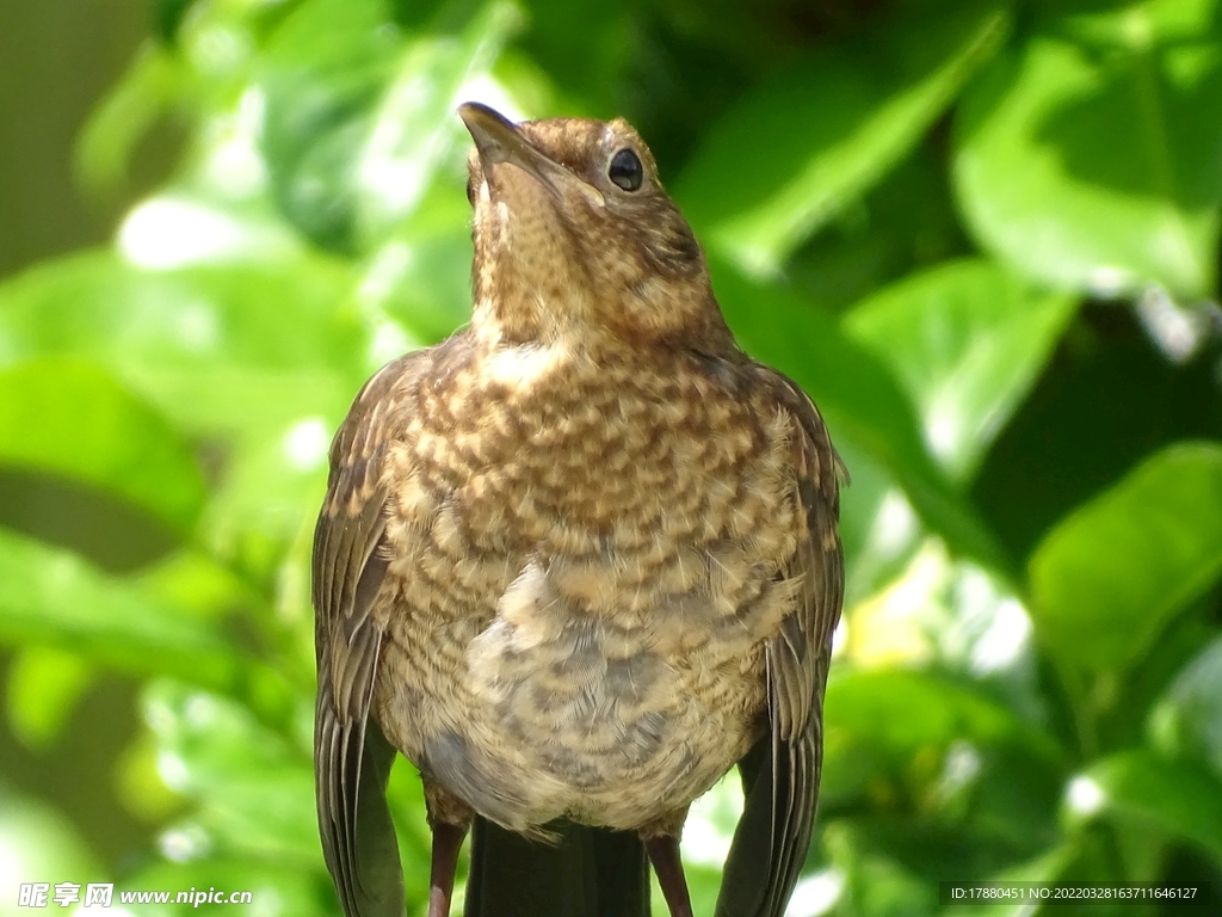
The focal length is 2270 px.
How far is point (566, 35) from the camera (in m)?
0.572
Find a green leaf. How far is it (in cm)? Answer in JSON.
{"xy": [850, 399], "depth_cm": 48.0}
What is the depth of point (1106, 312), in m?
0.651
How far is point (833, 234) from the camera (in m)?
0.652
